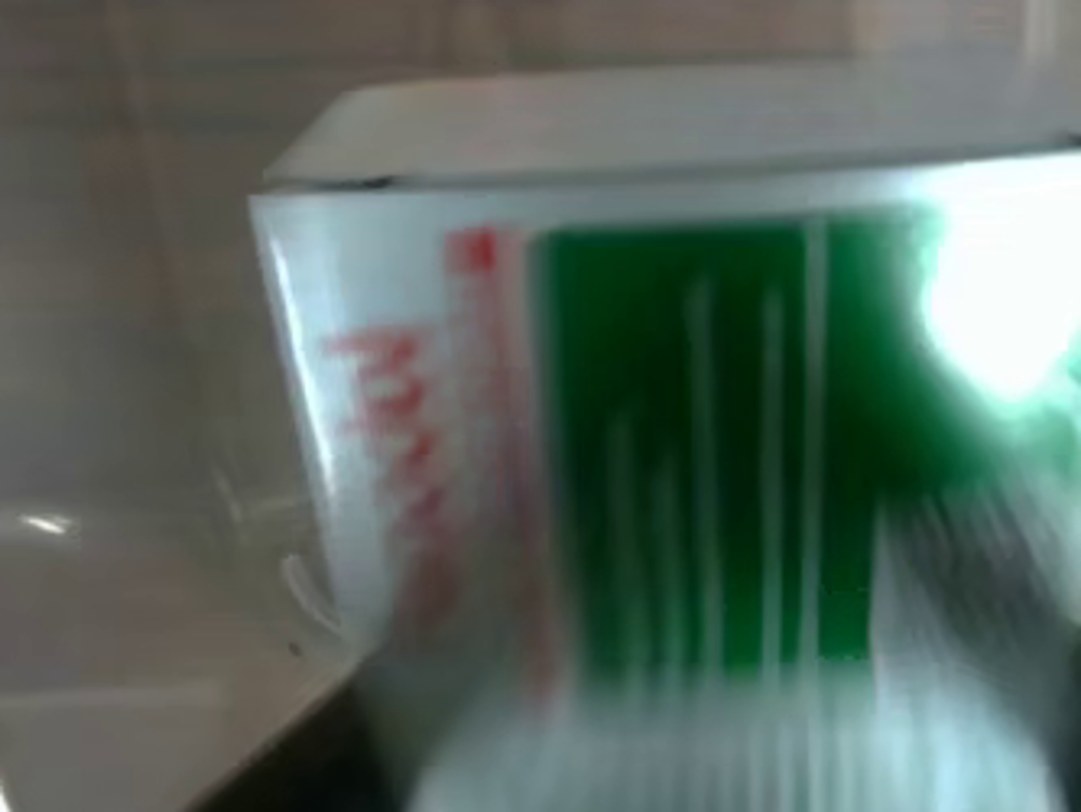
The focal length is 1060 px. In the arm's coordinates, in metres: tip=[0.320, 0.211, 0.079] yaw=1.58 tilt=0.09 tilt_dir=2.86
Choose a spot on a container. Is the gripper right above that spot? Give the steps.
Container: at (1, 592)
Where the gripper would land: (684, 338)
Gap right in the image ≈ -0.125 m
Gap up in the image ≈ -0.050 m
Image right, in the arm's axes = (cos(yaw), sin(yaw)) = (cos(1.58), sin(1.58)) = (-0.009, 1.000)
Image up, in the arm's axes = (-sin(yaw), cos(yaw)) = (-1.000, -0.009)
Move = gap right × image right + gap up × image up = -0.125 × (-0.009, 1.000) + (-0.050) × (-1.000, -0.009) = (0.051, -0.125) m
Target = tip + move = (0.320, 0.211) + (0.051, -0.125) = (0.371, 0.086) m
Length of the move = √(0.051² + (-0.125)²) = 0.135 m
Lined up (within 0.02 m)? 0.135 ≥ 0.02, so no
